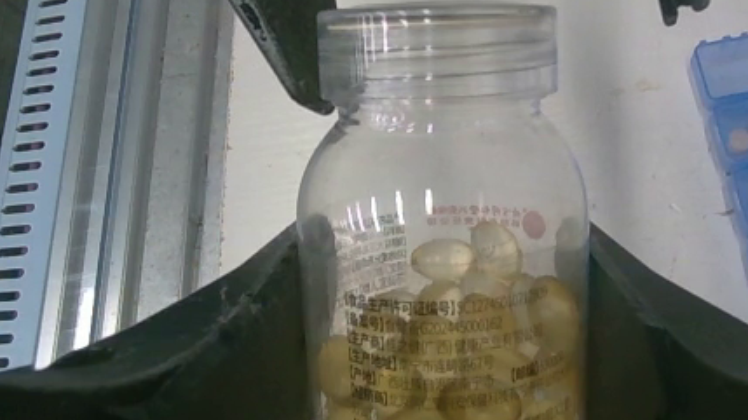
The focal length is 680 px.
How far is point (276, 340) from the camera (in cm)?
10.3
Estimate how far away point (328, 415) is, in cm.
11.1
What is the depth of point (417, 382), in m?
0.101
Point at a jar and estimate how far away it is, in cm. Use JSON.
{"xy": [443, 222], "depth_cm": 10.1}
